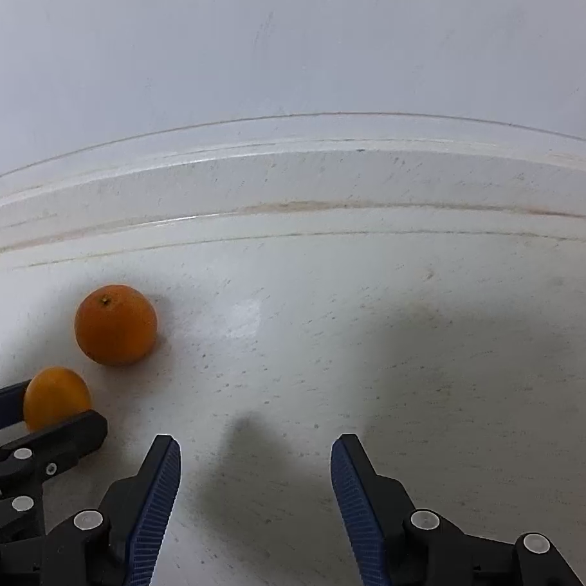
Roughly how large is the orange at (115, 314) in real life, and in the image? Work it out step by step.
Real span ≈ 3.8 cm
Edges: (115, 285), (115, 365)
Span in pixels = 365 - 285 = 80 px
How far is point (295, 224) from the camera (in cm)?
24.7
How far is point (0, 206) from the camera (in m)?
0.254
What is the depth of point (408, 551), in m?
0.072
